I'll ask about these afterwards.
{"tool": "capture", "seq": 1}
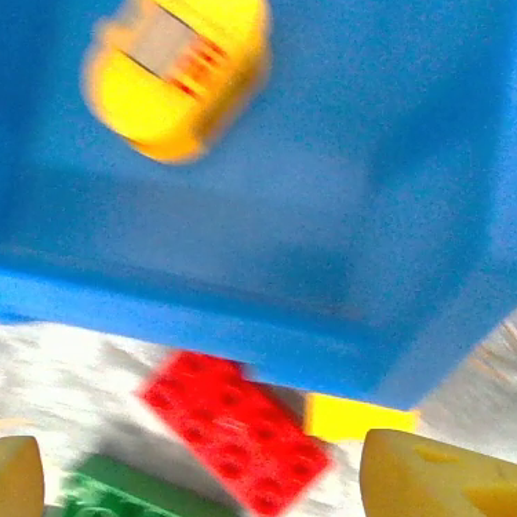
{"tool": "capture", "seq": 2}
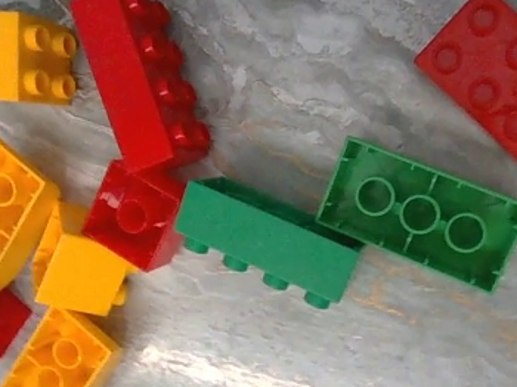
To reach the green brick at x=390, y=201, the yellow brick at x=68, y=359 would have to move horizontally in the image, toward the right.
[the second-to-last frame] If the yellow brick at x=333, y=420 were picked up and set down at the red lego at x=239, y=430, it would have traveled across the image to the left.
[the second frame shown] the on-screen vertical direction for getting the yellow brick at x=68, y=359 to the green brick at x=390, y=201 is up
